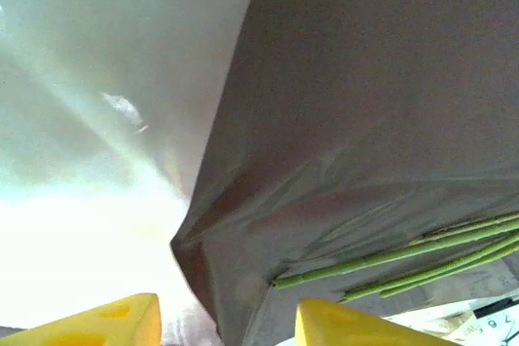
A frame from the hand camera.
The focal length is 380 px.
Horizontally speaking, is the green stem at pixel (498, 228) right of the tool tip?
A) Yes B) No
A
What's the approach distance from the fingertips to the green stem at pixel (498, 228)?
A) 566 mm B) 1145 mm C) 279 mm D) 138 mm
D
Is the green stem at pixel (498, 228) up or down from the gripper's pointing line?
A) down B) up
A
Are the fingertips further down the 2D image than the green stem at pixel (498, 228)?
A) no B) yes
B
